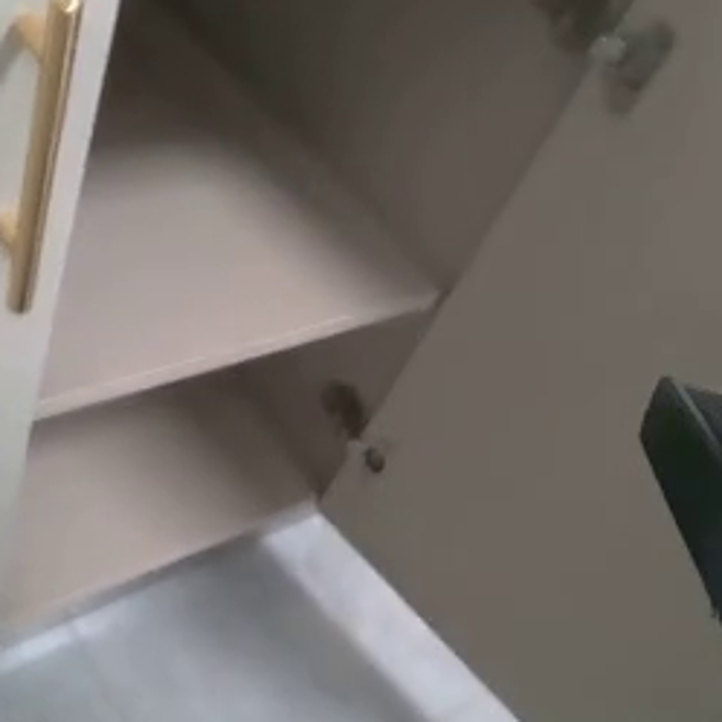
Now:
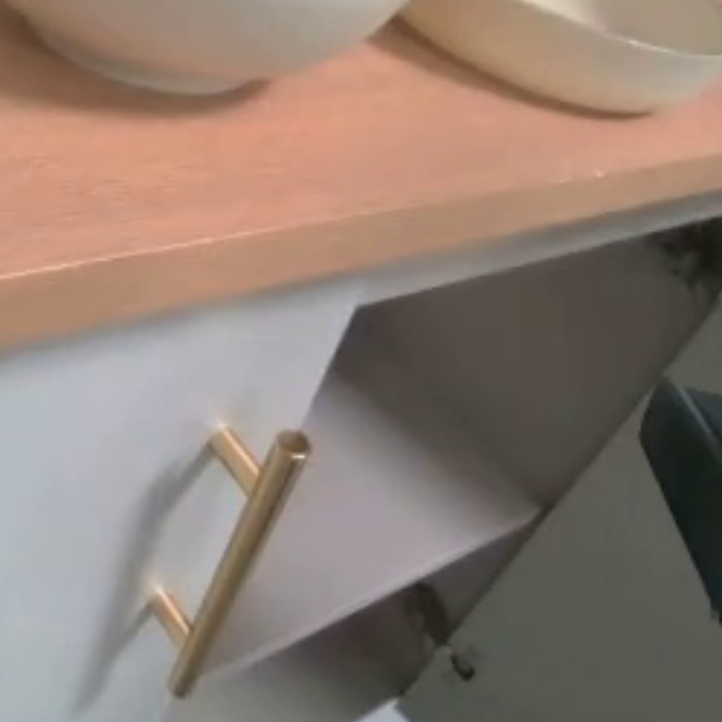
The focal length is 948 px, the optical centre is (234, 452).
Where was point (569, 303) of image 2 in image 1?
[468, 83]
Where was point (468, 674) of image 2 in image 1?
[378, 466]
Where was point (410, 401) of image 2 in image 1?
[328, 197]
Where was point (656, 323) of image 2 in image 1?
[540, 93]
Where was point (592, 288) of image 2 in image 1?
[487, 65]
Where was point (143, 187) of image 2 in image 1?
out of view
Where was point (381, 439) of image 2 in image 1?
[294, 224]
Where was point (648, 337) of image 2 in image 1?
[533, 108]
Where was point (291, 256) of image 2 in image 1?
out of view
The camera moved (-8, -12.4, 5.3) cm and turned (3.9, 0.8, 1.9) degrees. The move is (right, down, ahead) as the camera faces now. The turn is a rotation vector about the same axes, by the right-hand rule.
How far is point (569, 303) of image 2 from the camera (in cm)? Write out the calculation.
Match in image 1: (468, 83)
Lens distortion: small
With the camera's turn undone = (468, 83) rotated by (-3.9, -0.8, -1.9) degrees = (438, 149)
Disparity in y = 149 − 303 = -154 px
Pixels from centre = 149 − 452 = -303 px
Depth = (focal length × move down − pixels from centre × move ahead) ÷ disparity = (948 × (-12.4) − (-303) × 5.3) ÷ (-154) = (-11755.2 − (-1605.9)) ÷ (-154) = -10149.3 ÷ (-154) = 65.9 cm
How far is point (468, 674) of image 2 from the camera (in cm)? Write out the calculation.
Match in image 1: (378, 466)
Lens distortion: small
With the camera's turn undone = (378, 466) rotated by (-3.9, -0.8, -1.9) degrees = (366, 526)
Disparity in y = 526 − 674 = -148 px
Pixels from centre = 526 − 452 = 74 px
Depth = (focal length × move down − pixels from centre × move ahead) ÷ disparity = (948 × (-12.4) − 74 × 5.3) ÷ (-148) = (-11755.2 − 392.2) ÷ (-148) = -12147.4 ÷ (-148) = 82.1 cm
